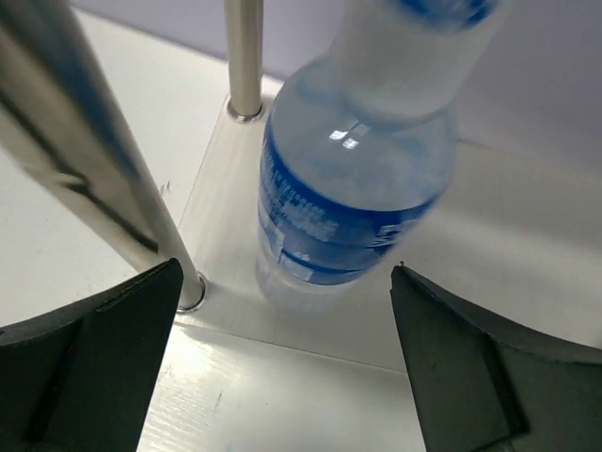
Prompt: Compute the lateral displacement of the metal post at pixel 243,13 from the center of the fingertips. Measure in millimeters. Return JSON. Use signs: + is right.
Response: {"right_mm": -29}

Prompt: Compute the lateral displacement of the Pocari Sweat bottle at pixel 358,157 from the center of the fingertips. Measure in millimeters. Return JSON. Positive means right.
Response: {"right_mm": 22}

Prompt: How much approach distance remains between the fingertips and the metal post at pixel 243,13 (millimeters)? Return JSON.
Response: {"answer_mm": 147}

